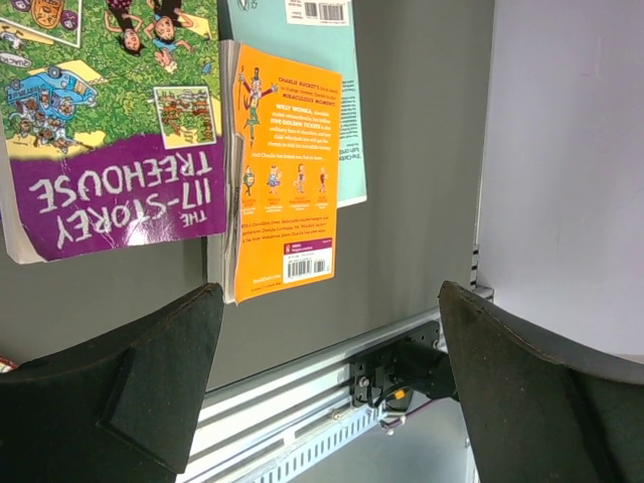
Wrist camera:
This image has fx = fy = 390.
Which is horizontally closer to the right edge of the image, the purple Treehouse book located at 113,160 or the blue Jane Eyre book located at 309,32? The blue Jane Eyre book.
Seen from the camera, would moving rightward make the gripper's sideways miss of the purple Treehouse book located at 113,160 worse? Yes.
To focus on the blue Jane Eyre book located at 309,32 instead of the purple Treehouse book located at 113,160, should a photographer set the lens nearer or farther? Farther.
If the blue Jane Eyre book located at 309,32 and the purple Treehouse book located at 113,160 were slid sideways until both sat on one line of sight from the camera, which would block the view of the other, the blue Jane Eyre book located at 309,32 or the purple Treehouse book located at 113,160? The purple Treehouse book.
